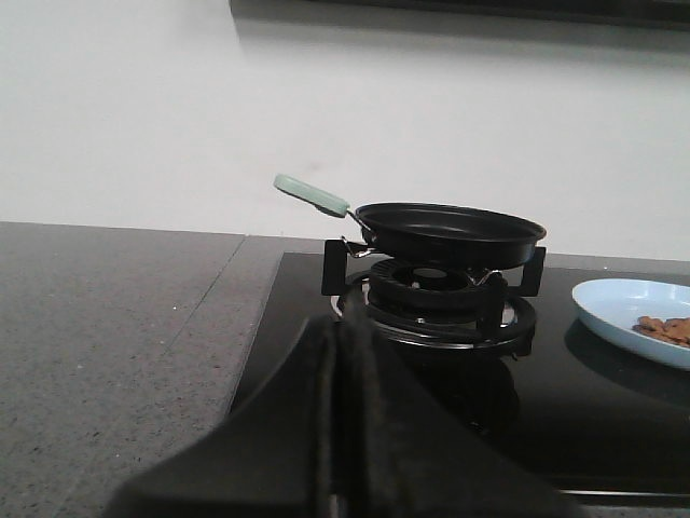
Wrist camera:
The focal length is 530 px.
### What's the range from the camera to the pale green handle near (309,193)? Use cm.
Roughly 41.9 centimeters

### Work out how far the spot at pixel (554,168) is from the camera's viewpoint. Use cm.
Roughly 73.6 centimeters

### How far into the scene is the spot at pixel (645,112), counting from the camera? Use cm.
Roughly 72.0 centimeters

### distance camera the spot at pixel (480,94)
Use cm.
Roughly 70.5 centimeters

